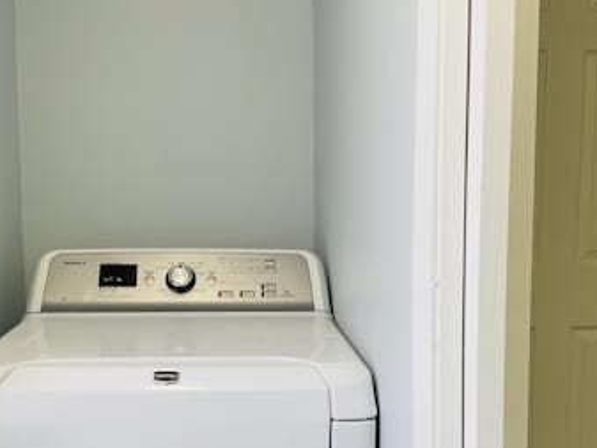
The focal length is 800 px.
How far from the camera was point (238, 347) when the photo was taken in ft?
4.54

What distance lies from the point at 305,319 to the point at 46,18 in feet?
3.36

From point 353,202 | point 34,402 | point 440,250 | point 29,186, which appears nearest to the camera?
point 440,250

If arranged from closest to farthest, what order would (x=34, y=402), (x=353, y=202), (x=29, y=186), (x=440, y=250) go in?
(x=440, y=250)
(x=34, y=402)
(x=353, y=202)
(x=29, y=186)

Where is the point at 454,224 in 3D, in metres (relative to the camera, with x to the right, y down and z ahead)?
(0.18, 0.00, 0.95)

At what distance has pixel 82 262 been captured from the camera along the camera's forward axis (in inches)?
71.4

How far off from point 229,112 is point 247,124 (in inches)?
2.2

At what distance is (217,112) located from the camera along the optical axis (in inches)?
82.5

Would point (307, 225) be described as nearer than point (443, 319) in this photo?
No

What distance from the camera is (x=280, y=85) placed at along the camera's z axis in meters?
2.11

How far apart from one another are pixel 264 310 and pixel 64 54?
85 cm

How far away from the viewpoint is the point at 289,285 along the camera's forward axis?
1809mm

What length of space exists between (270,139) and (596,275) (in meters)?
1.00

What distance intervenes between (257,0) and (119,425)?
128 centimetres

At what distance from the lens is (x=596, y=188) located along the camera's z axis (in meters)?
2.28

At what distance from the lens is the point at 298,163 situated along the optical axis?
2.13 m

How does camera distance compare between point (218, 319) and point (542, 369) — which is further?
point (542, 369)

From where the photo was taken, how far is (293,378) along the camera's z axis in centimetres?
124

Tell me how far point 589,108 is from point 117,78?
1.28 metres

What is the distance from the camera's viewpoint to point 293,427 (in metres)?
1.21

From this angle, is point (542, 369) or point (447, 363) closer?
point (447, 363)

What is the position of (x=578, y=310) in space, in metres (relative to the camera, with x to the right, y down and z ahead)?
(0.79, 0.25, 2.30)

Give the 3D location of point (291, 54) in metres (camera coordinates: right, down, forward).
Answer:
(-0.02, -0.44, 2.11)
